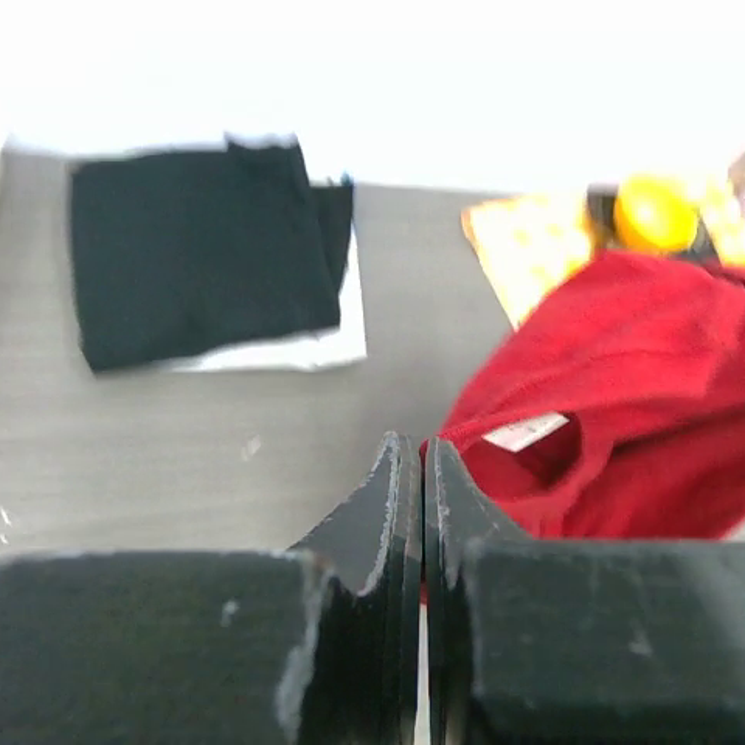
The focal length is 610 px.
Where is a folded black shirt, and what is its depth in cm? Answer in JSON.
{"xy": [193, 249], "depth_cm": 53.4}
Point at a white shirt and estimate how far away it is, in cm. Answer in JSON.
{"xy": [286, 345], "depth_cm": 55.3}
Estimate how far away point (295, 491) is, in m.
0.53
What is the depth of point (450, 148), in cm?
74.2
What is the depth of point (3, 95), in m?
0.57
